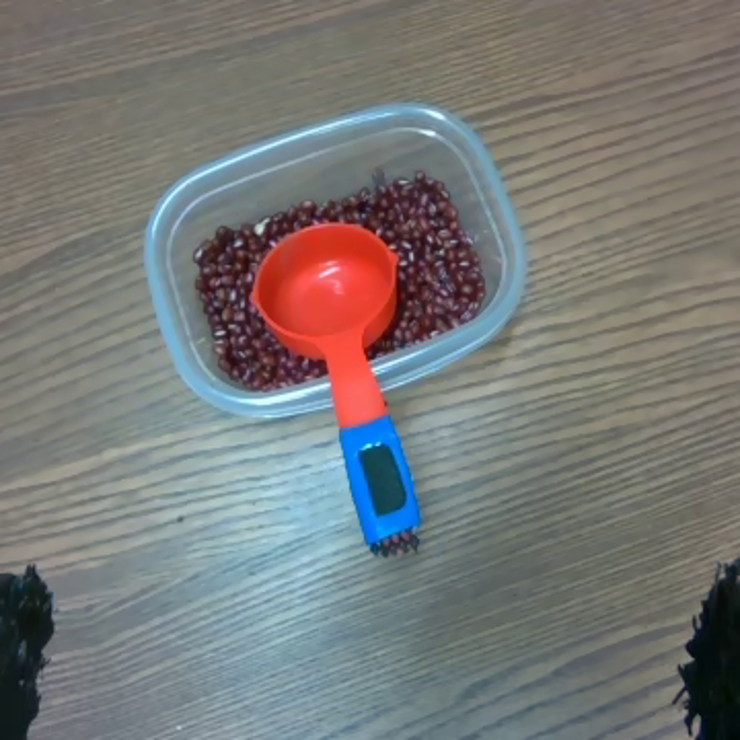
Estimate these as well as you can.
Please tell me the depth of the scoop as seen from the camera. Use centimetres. 32.3 cm.
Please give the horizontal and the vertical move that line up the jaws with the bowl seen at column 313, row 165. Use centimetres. 3.2 cm to the left, 2.8 cm up.
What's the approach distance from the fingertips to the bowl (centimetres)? 24.9 cm.
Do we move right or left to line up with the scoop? Left.
